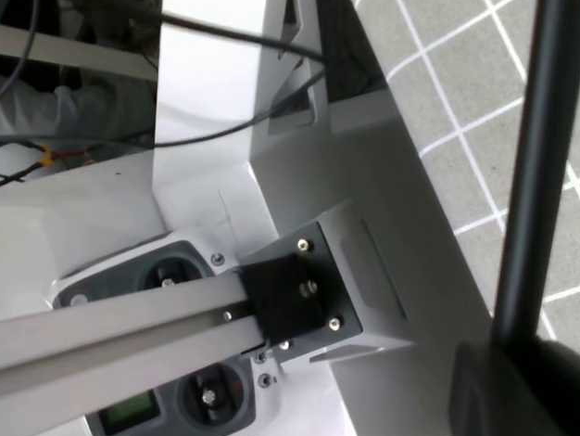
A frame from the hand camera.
A string stretched from the metal rail seen at column 117, row 321 to the point at column 326, row 322 would measure 14.7cm.
The metal rail seen at column 117, row 321 lies at roughly 23.1cm from the camera.
The point at column 389, row 273 lies at roughly 54.1cm from the camera.
The distance from the camera to the point at column 570, row 73 is 8.4cm.
Going straight from the point at column 361, row 243 to the point at column 570, row 73 covers 42.8cm.
The estimated depth of the point at column 361, row 243 from the camera is 50.9cm.
